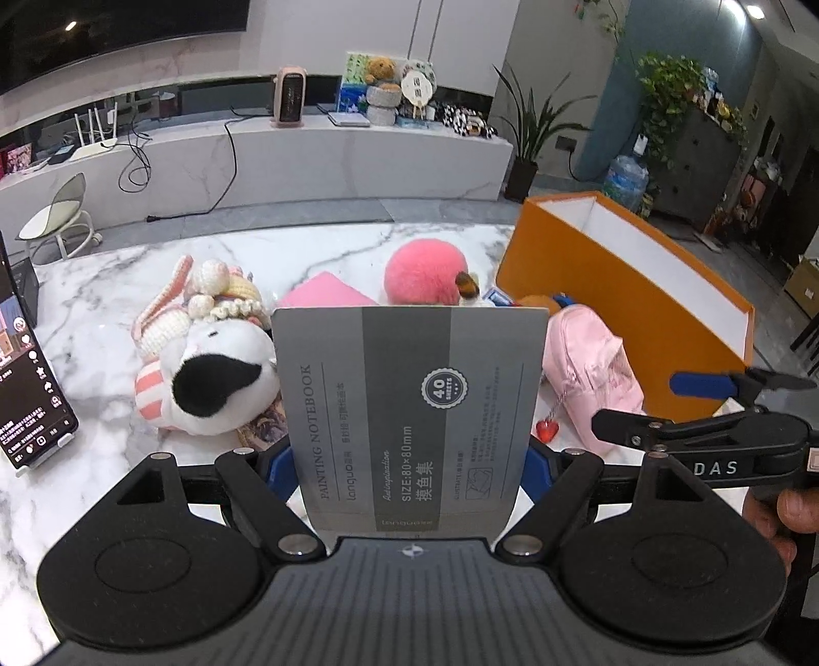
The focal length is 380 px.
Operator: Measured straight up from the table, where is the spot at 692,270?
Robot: 10.0 centimetres
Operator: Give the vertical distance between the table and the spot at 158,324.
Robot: 5.2 centimetres
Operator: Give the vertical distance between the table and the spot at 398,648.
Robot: 18.8 centimetres
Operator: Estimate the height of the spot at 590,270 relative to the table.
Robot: 9.0 centimetres
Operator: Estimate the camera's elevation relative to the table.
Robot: 24.5 centimetres
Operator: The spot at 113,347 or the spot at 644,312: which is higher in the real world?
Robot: The spot at 644,312
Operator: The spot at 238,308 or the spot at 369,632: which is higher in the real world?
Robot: The spot at 369,632
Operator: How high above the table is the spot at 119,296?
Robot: 0.0 centimetres
